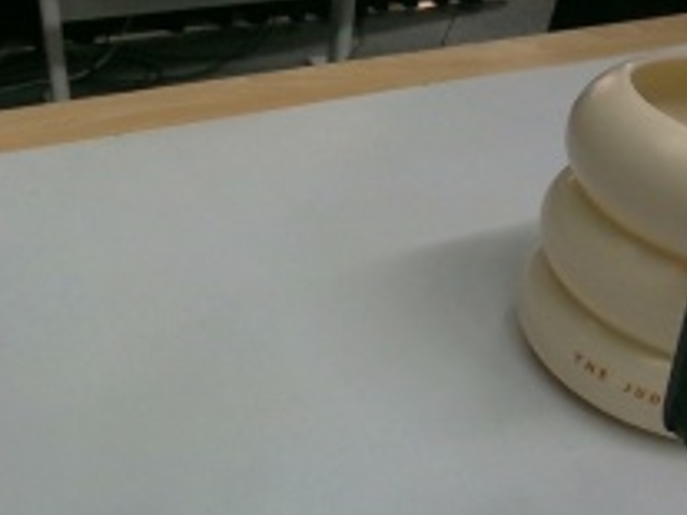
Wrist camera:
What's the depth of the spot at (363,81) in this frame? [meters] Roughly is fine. 0.52 meters, roughly.
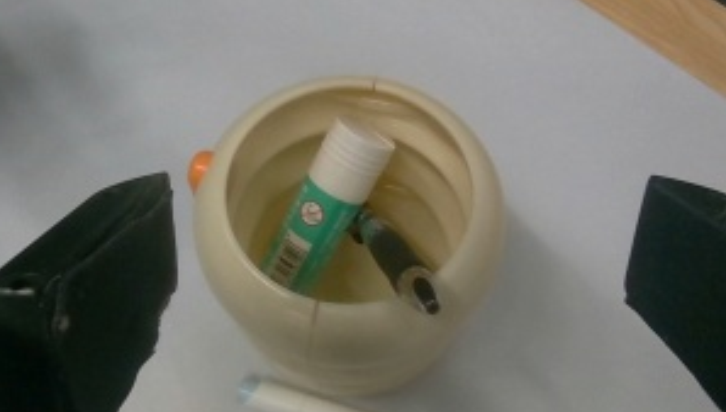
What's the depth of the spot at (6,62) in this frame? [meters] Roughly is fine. 0.31 meters, roughly.
